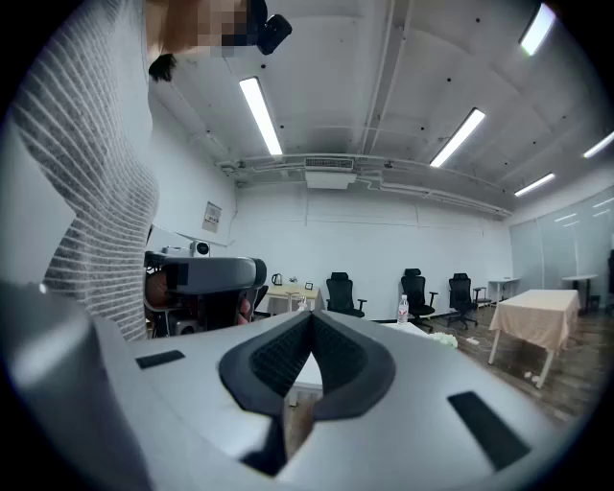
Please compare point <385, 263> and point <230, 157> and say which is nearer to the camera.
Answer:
Point <230, 157>
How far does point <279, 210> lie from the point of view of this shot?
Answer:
3.1 m
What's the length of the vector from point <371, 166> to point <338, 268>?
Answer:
2.2 m
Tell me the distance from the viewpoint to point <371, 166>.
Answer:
2.6 m
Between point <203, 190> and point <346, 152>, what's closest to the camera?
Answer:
Point <203, 190>
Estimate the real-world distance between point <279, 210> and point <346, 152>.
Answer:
1.9 m
